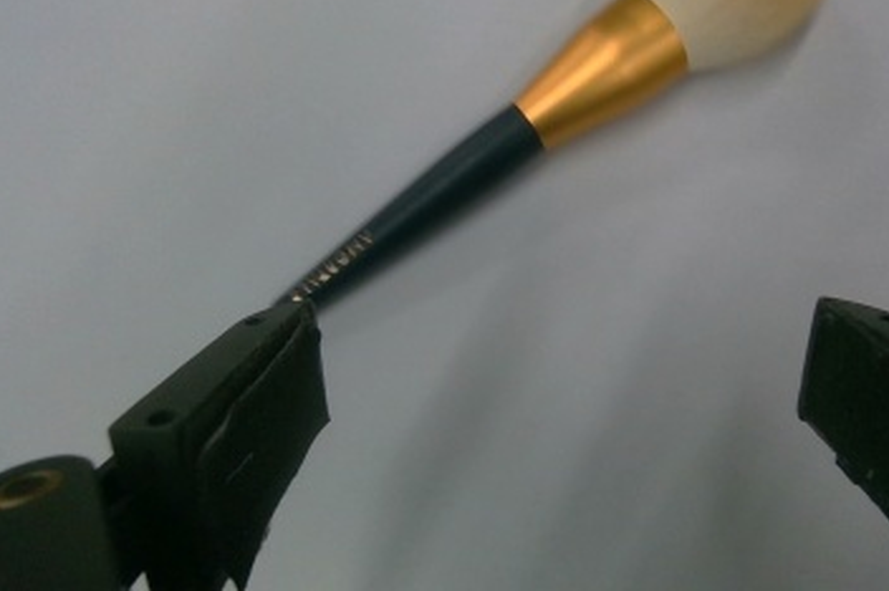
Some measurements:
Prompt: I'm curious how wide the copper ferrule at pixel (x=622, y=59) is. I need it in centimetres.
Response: 2.4 cm

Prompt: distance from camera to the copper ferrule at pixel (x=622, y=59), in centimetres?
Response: 15.0 cm

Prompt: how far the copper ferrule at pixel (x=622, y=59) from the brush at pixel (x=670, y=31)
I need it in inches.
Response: 0.6 in

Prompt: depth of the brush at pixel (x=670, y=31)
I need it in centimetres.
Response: 14.6 cm

